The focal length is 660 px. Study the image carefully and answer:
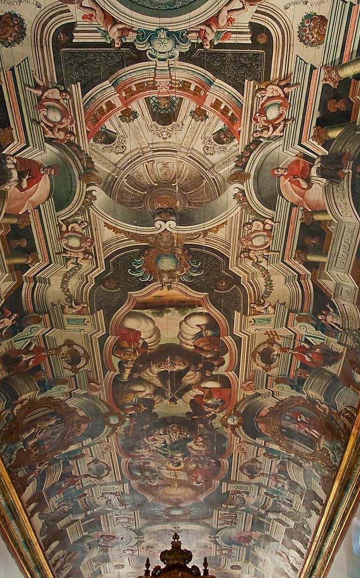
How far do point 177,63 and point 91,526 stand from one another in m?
16.0

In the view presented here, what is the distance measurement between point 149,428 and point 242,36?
34.3 feet

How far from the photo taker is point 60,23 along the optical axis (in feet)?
28.0

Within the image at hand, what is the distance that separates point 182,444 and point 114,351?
449 centimetres

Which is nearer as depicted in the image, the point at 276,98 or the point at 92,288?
the point at 276,98

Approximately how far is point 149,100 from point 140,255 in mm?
3159

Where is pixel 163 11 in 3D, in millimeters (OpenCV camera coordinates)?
(-215, -3546, 8564)

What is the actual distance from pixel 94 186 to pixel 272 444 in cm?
908

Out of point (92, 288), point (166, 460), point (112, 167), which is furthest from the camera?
point (166, 460)

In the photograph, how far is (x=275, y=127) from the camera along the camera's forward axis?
974 cm

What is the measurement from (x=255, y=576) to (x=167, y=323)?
1455cm

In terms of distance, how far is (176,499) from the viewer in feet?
65.6

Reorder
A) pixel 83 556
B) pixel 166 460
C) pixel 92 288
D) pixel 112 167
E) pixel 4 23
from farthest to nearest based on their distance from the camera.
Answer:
pixel 83 556, pixel 166 460, pixel 92 288, pixel 112 167, pixel 4 23

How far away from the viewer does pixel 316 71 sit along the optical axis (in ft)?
29.5

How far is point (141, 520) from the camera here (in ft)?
69.4

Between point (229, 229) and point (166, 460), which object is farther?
point (166, 460)

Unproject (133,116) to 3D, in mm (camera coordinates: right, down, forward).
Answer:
(-674, -2510, 9737)

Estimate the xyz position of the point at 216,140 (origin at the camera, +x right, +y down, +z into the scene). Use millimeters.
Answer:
(539, -2222, 10036)

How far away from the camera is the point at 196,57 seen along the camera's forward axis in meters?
9.08

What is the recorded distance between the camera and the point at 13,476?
1609 cm

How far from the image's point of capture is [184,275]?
12.4 m

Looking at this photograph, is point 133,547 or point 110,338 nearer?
point 110,338

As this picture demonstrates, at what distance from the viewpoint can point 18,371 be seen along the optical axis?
533 inches
